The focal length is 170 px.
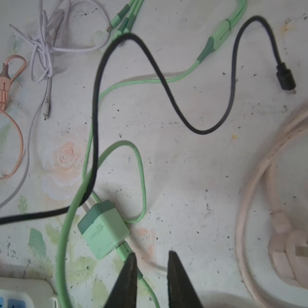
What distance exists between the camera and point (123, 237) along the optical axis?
0.565ft

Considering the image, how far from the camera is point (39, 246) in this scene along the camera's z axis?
0.780 ft

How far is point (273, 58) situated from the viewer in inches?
6.48

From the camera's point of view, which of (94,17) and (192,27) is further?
(94,17)

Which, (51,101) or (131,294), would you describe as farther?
(51,101)

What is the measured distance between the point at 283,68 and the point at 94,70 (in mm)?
216

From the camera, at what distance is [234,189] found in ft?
0.530

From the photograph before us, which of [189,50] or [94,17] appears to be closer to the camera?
[189,50]

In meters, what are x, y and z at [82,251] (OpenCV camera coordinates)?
(-0.091, 0.117, 0.212)

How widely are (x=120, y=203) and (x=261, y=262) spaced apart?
14.9 centimetres

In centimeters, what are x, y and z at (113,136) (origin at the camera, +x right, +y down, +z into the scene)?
(-5.1, -1.9, 21.6)

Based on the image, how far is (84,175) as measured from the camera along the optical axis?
0.224 metres

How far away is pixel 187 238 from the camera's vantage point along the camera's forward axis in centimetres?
17.0

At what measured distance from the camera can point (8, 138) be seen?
11.50 inches

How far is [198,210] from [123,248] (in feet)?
0.292

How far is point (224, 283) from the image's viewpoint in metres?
0.154

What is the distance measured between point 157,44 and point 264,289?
0.256 meters
